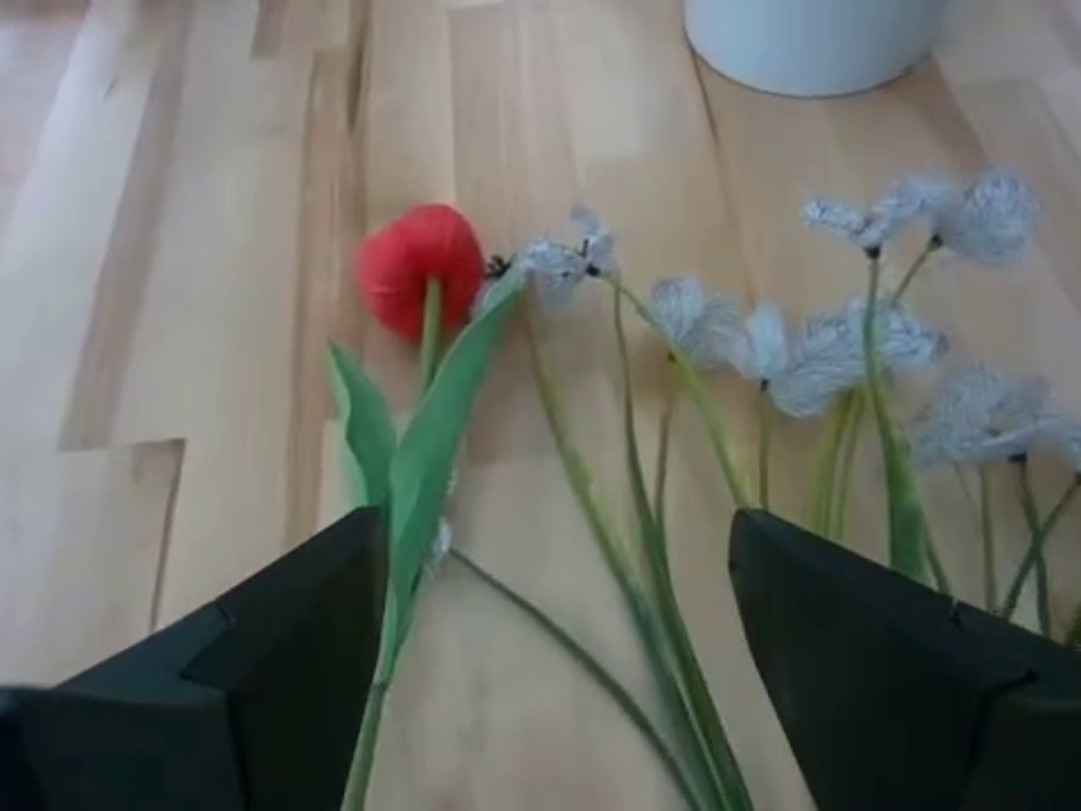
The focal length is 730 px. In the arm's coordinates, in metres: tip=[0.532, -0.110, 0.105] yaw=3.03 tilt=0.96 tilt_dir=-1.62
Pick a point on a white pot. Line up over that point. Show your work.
White pot: at (816, 34)
Going straight down, the gripper lands at: (569, 681)
Error right in the picture ~ 0.095 m
Error up in the picture ~ 0.195 m
Picture right, in the arm's axes = (cos(yaw), sin(yaw)) = (cos(3.03), sin(3.03)) = (-0.994, 0.111)
Picture up, in the arm's axes = (-sin(yaw), cos(yaw)) = (-0.111, -0.994)
Move = error right * picture right + error up * picture up = 0.095 * (-0.994, 0.111) + 0.195 * (-0.111, -0.994) = (-0.116, -0.183) m
New position = tip + move = (0.532, -0.110) + (-0.116, -0.183) = (0.416, -0.293) m
Distance to move = sqrt((-0.116)**2 + (-0.183)**2) = 0.217 m
Lined up already (within 0.02 m)? 0.217 >= 0.02, so no
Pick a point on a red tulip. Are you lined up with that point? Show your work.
Red tulip: at (422, 262)
Going straight down, the gripper lands at: (569, 681)
Error right in the picture ~ -0.035 m
Error up in the picture ~ 0.110 m
Picture right, in the arm's axes = (cos(yaw), sin(yaw)) = (cos(3.03), sin(3.03)) = (-0.994, 0.111)
Picture up, in the arm's axes = (-sin(yaw), cos(yaw)) = (-0.111, -0.994)
Move = error right * picture right + error up * picture up = -0.035 * (-0.994, 0.111) + 0.110 * (-0.111, -0.994) = (0.023, -0.113) m
New position = tip + move = (0.532, -0.110) + (0.023, -0.113) = (0.555, -0.223) m
Distance to move = sqrt(0.023**2 + (-0.113)**2) = 0.115 m
Lined up (within 0.02 m)? 0.115 >= 0.02, so no
